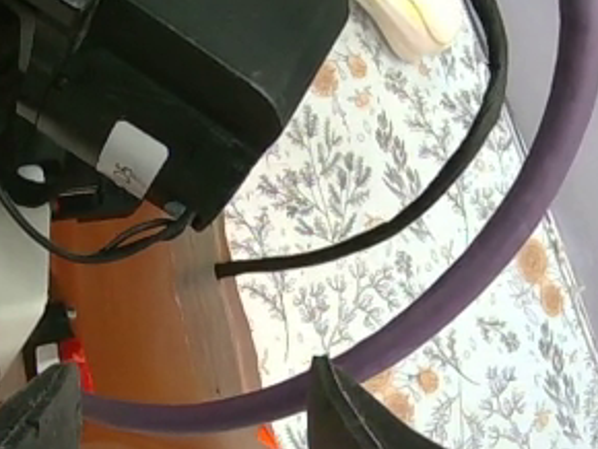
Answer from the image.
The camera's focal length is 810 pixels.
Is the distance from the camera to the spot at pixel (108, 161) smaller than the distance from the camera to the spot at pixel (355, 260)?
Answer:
Yes
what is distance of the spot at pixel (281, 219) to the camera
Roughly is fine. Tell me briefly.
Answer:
The spot at pixel (281, 219) sits about 59cm away.
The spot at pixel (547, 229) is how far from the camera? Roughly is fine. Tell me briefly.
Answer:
About 75cm.
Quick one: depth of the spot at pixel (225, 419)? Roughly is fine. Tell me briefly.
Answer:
About 17cm from the camera.
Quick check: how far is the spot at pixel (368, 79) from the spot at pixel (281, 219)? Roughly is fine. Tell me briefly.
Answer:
Approximately 15cm.
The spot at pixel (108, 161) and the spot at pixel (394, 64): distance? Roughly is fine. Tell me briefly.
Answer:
Somewhere around 52cm.
